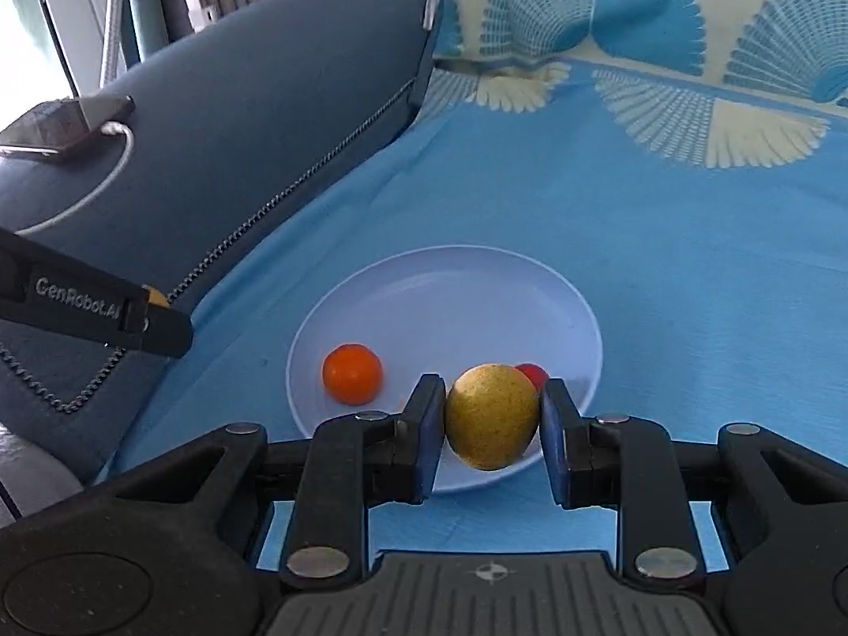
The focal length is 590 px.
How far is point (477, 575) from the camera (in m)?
0.056
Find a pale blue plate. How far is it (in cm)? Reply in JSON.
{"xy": [436, 309], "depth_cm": 40.1}
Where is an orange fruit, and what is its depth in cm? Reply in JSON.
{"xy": [352, 370], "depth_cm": 34.0}
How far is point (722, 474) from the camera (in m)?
0.086
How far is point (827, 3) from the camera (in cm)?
49.8
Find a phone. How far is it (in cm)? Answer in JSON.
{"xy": [54, 127], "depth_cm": 34.8}
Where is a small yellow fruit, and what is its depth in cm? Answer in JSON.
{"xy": [493, 401], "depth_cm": 12.2}
